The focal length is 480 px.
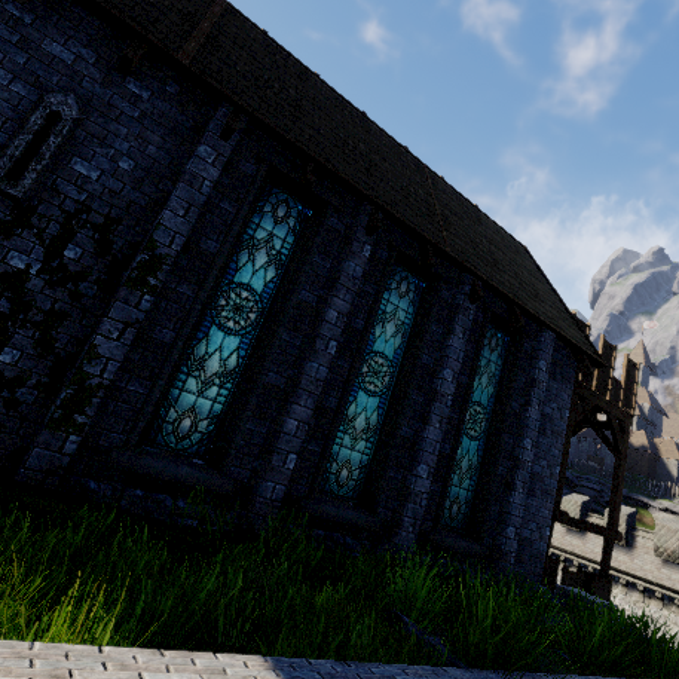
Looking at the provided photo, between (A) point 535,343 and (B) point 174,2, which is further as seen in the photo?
(A) point 535,343

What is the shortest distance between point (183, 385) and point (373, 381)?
353cm

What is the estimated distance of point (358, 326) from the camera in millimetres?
8956

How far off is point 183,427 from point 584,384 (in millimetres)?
14118

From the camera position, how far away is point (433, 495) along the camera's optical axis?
9.84 metres

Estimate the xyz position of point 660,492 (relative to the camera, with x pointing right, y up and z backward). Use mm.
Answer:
(43780, -20636, -63274)

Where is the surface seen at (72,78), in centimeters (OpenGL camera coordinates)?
(-374, 371, -672)

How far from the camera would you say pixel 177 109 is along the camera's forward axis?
7456 millimetres

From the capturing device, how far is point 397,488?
9.37 meters

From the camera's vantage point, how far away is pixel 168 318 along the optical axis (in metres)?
7.22

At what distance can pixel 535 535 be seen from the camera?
1183 cm

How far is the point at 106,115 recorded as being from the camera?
695 centimetres

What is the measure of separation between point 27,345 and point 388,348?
5.83 meters

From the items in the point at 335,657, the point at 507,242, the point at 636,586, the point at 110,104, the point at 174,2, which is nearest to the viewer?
the point at 335,657

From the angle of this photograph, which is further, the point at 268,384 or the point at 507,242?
the point at 507,242

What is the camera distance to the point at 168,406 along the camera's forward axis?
7.46 m

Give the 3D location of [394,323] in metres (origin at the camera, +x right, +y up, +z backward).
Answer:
(1.16, 0.37, -9.70)

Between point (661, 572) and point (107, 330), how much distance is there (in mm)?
32083

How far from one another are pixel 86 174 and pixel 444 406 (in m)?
7.39

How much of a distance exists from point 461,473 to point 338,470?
320 centimetres

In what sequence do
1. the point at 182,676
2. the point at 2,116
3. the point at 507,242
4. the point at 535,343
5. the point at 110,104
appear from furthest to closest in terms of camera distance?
the point at 507,242, the point at 535,343, the point at 110,104, the point at 2,116, the point at 182,676

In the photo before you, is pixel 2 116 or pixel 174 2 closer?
pixel 2 116

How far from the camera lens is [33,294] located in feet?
21.5
